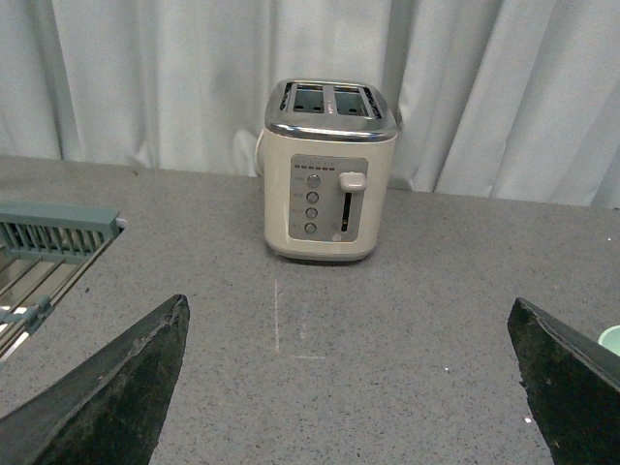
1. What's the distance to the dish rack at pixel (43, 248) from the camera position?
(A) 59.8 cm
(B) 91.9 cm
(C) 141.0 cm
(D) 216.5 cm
A
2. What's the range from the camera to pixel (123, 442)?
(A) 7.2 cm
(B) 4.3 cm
A
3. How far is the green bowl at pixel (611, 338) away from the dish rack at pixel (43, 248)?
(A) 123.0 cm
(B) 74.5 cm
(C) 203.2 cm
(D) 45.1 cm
B
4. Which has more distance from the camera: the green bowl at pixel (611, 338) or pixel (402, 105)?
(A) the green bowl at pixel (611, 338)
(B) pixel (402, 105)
B
